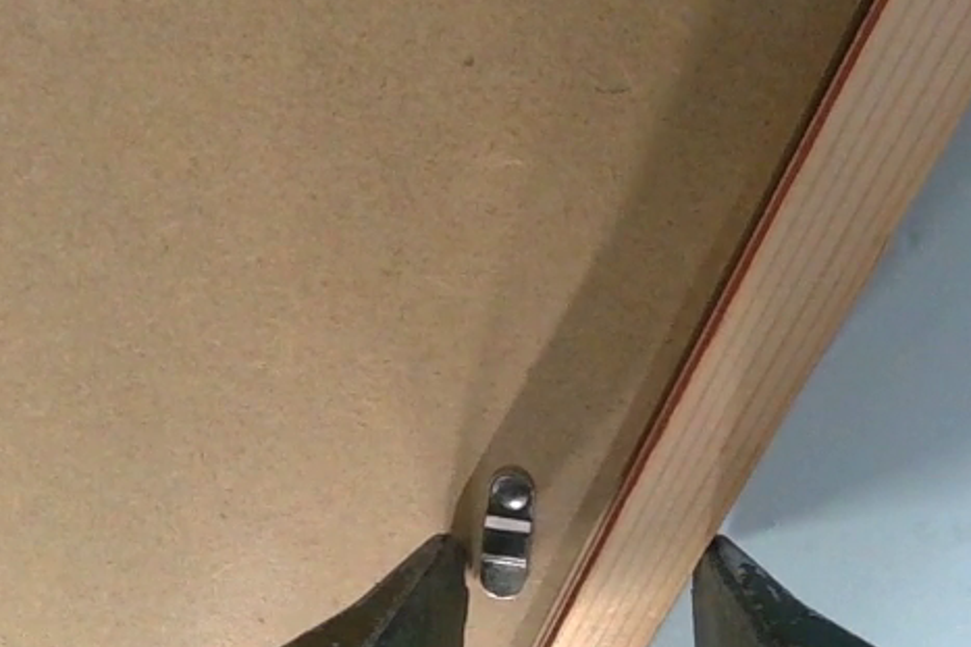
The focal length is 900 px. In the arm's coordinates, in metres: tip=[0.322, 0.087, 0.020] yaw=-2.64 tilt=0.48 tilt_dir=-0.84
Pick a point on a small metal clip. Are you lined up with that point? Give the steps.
Small metal clip: pixel (504, 560)
Where the gripper would land: (578, 551)
Gap right in the picture ≈ -0.012 m
Gap up in the picture ≈ -0.001 m
Picture right, in the arm's axes = (cos(yaw), sin(yaw)) = (cos(-2.64), sin(-2.64)) = (-0.877, -0.481)
Picture up, in the arm's axes = (-sin(yaw), cos(yaw)) = (0.481, -0.877)
Move = gap right * picture right + gap up * picture up = -0.012 * (-0.877, -0.481) + (-0.001) * (0.481, -0.877) = (0.010, 0.007) m
Target = tip + move = (0.322, 0.087) + (0.010, 0.007) = (0.332, 0.094) m
Length of the move = sqrt(0.010^2 + 0.007^2) = 0.012 m
Lined up (within 0.02 m)? 0.012 < 0.02, so yes
